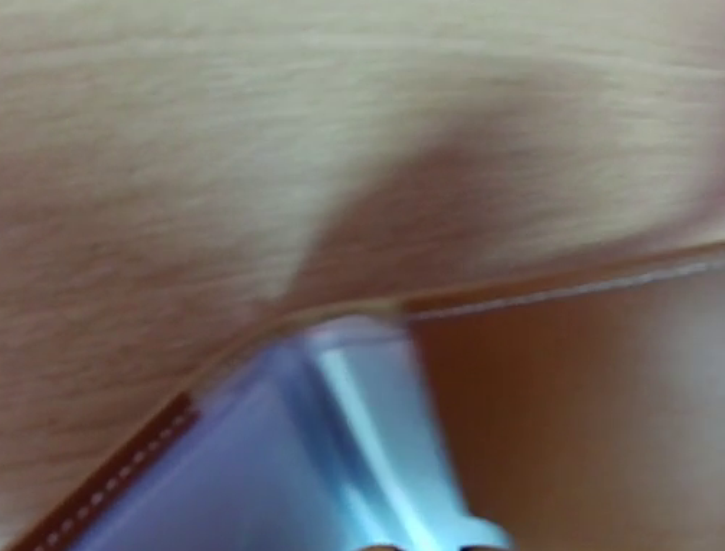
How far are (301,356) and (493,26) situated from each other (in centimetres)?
6.9

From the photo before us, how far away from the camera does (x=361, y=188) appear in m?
0.101

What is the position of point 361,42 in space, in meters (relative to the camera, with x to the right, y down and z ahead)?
(-0.001, -0.038, 0.095)

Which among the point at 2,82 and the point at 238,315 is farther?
the point at 238,315

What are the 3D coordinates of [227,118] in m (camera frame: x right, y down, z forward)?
(-0.021, -0.024, 0.089)

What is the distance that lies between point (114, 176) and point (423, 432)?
0.202 feet

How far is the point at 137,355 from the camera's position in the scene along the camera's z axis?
0.298 feet

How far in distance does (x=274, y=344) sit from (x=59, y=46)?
0.059 meters

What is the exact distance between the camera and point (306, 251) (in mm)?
99

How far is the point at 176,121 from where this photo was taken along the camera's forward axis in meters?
0.086

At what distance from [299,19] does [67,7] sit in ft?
0.122

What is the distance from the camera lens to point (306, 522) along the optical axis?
0.094 metres

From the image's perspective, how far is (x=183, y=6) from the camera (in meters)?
0.082

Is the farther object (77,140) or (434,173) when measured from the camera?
(434,173)

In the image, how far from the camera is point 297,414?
0.299 ft

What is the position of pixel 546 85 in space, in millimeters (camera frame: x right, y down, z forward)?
(36, -38, 113)

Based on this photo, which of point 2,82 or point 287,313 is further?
point 287,313

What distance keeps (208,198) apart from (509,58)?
0.202 feet

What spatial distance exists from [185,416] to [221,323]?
0.016 meters

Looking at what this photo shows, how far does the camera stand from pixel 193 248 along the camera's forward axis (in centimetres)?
9.1

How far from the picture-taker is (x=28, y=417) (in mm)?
84
